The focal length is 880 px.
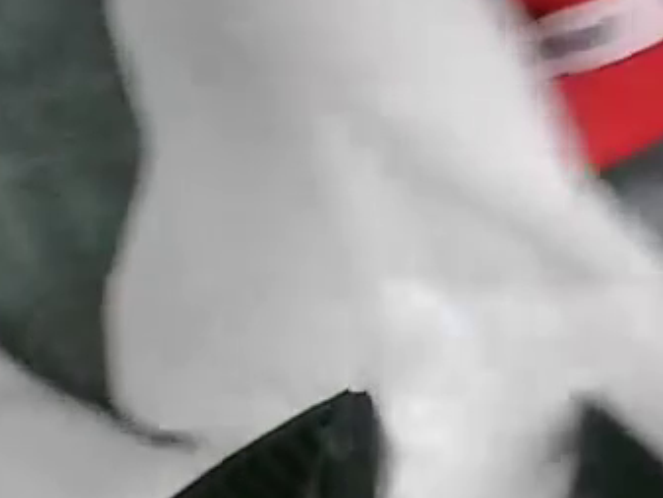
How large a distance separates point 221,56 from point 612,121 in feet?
0.227

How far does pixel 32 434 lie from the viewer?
16.2 cm

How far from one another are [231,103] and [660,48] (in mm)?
75

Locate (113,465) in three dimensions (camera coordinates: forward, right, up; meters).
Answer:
(0.162, -0.039, -0.039)

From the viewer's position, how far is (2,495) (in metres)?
0.162

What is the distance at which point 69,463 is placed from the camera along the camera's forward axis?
0.162 metres

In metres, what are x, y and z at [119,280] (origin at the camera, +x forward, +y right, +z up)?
(0.165, -0.038, -0.006)

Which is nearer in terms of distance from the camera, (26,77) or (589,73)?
(589,73)

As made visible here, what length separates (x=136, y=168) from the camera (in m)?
0.165

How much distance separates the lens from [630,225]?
177 millimetres

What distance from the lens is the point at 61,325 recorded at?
163 mm

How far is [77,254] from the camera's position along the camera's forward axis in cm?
16.4

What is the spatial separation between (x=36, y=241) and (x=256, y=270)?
38 millimetres

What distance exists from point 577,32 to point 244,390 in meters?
0.086

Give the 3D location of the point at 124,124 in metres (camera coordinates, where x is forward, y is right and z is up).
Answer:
(0.165, -0.037, 0.022)

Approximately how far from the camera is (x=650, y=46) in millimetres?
134

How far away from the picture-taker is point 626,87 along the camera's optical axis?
0.459ft

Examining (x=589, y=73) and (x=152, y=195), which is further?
(x=152, y=195)

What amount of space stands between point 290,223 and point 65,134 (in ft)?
0.137
